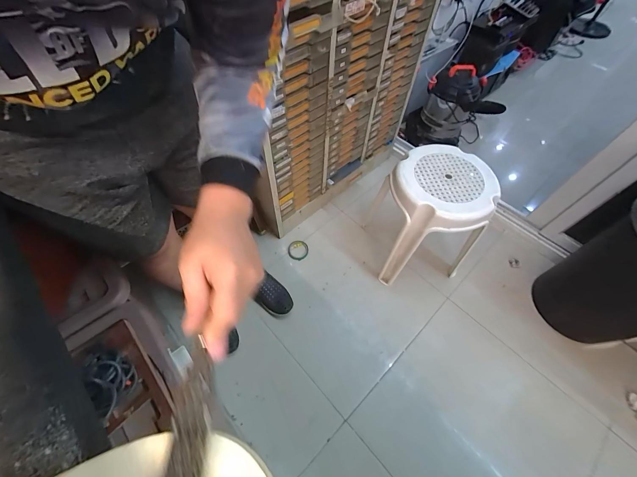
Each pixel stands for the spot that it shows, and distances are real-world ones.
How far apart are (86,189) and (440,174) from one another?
0.871 metres

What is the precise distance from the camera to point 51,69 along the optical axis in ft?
0.657

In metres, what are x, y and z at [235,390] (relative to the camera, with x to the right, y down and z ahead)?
(-0.273, 0.502, 0.895)

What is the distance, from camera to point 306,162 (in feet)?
3.296

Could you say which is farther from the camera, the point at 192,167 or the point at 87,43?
the point at 192,167

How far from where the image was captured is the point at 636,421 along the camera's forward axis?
908 millimetres

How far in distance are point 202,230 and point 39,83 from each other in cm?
16.3

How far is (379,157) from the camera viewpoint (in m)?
1.417

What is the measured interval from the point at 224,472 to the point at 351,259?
1.008m

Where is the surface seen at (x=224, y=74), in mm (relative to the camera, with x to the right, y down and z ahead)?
(-118, -206, 342)

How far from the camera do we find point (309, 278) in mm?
1124

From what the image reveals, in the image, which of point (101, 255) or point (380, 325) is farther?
point (380, 325)

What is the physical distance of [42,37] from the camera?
18.3cm

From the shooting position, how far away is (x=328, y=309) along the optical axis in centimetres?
106.4

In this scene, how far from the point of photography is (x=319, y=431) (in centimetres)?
85.8

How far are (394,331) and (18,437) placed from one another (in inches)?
39.10

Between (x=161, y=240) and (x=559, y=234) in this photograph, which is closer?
(x=161, y=240)

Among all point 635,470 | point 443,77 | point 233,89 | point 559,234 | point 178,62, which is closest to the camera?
point 233,89

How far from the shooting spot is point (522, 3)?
1.510 m

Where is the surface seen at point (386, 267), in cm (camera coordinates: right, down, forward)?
(27.3, 11.6, 108.6)

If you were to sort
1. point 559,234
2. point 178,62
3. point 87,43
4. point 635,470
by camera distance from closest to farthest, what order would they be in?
point 87,43 < point 178,62 < point 635,470 < point 559,234

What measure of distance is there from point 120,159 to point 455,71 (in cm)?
156.4

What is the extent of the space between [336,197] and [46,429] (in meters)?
1.236
